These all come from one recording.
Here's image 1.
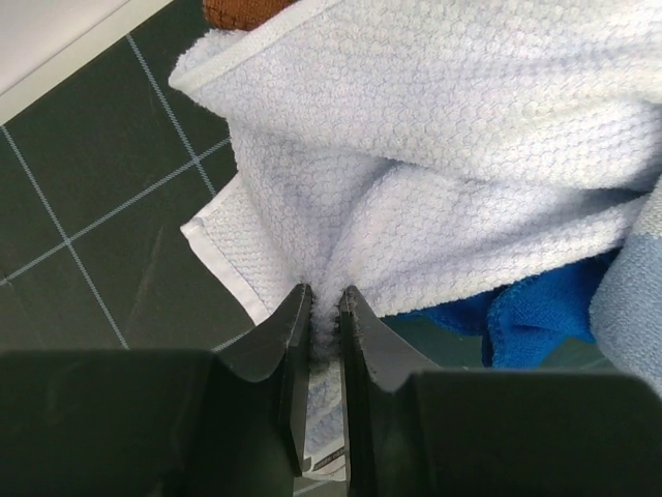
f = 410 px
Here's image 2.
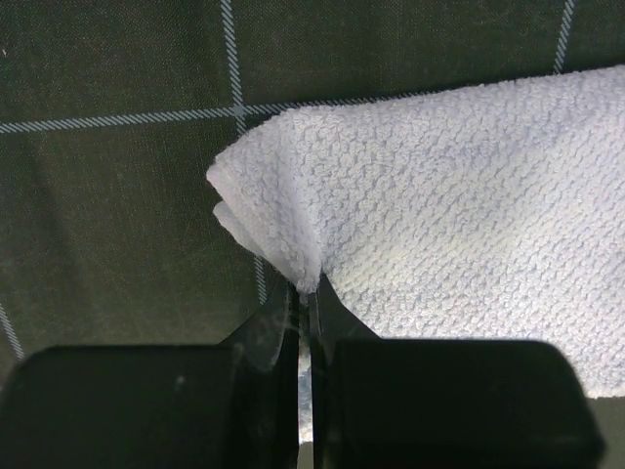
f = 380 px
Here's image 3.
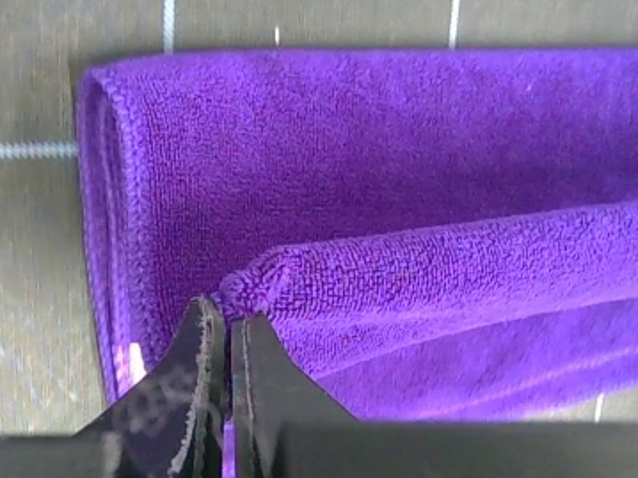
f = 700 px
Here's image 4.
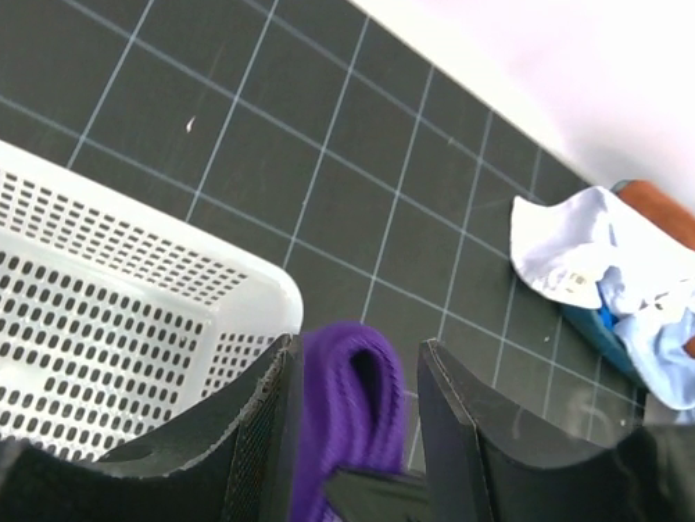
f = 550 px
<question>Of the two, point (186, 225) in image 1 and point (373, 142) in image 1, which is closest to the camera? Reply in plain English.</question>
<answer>Point (373, 142) in image 1 is closer.</answer>
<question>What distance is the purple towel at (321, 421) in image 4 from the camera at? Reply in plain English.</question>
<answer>About 0.212 m.</answer>
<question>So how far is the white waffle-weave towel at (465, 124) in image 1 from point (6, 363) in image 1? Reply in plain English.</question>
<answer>0.128 m</answer>
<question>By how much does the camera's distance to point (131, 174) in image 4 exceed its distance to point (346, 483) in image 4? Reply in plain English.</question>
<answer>Looks like 0.278 m.</answer>
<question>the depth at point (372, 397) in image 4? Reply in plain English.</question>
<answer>I'd estimate 0.210 m.</answer>
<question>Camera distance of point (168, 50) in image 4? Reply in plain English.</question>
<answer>The camera is 0.523 m from point (168, 50) in image 4.</answer>
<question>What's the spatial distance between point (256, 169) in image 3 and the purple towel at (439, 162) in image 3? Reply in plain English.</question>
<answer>0.071 m or so.</answer>
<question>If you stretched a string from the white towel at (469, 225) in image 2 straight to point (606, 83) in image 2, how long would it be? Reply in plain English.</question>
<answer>approx 0.061 m</answer>
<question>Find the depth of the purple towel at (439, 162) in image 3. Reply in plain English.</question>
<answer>The purple towel at (439, 162) in image 3 sits about 0.240 m away.</answer>
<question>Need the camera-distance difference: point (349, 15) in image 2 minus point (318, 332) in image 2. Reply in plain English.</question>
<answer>The gap is 0.031 m.</answer>
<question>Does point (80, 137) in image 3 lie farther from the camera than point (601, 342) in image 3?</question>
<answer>no</answer>
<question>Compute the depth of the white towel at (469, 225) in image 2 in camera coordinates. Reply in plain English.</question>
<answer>Looks like 0.134 m.</answer>
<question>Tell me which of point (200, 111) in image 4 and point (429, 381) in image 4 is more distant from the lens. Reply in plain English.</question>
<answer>point (200, 111) in image 4</answer>
